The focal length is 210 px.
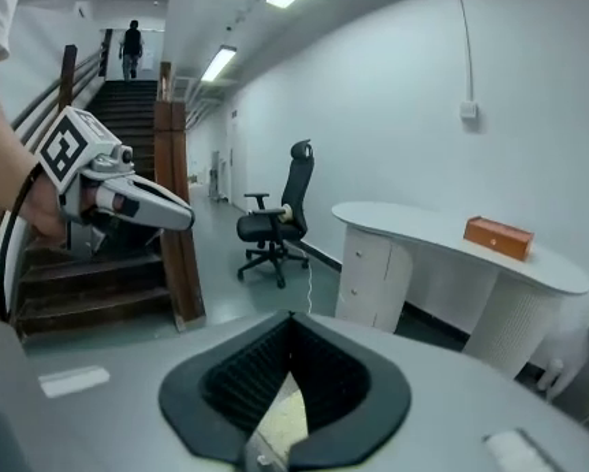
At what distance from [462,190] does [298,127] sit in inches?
66.12

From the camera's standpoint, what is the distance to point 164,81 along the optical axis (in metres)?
2.05

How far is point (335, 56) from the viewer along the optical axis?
4.495ft

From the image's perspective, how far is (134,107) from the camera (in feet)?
9.34

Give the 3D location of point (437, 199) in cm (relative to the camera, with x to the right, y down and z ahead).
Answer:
(87.3, -20.6, 108.2)

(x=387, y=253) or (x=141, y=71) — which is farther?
(x=141, y=71)

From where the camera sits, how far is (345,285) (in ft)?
3.73

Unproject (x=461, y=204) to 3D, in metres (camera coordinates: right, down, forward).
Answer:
(0.955, -0.157, 0.975)

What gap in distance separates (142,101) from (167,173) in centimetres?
383.8

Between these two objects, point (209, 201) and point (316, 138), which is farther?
point (209, 201)

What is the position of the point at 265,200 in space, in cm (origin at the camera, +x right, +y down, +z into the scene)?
(-42.6, -52.4, 296.1)

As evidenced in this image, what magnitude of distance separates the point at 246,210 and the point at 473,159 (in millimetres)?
3416

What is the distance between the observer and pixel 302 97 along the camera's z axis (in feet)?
6.04

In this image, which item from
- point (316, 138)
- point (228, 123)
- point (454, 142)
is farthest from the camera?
point (228, 123)

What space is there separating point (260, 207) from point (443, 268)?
64.74 inches

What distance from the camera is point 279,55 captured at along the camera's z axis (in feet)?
6.47

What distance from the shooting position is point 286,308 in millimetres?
1486

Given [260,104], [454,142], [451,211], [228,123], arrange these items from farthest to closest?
[228,123], [260,104], [451,211], [454,142]

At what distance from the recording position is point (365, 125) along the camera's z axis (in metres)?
1.36

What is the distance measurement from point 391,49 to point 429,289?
1658 millimetres

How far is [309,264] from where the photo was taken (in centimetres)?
208.5

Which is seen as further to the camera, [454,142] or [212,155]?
[212,155]

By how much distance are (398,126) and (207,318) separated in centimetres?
185.6
